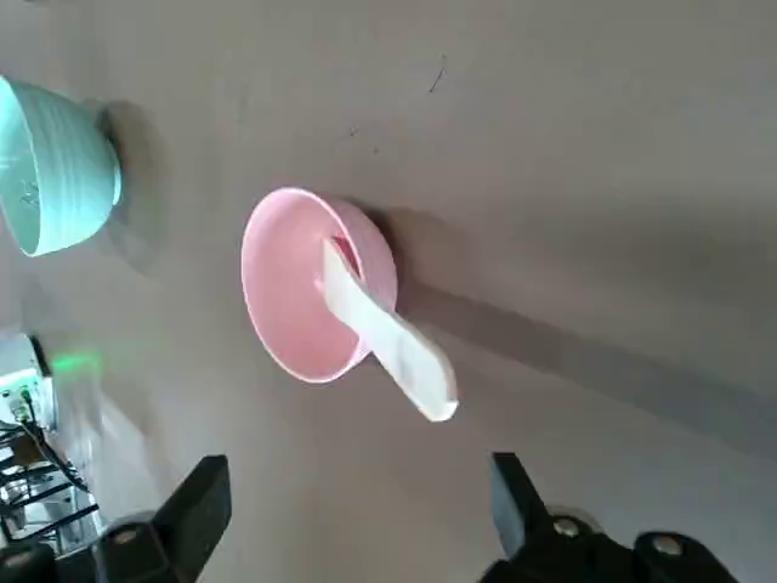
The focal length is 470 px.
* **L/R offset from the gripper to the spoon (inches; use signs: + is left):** -0.7
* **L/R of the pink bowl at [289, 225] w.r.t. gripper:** left
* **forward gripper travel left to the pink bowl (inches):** 6.8
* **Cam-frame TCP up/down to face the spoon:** up
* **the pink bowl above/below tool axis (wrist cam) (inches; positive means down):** -3.2
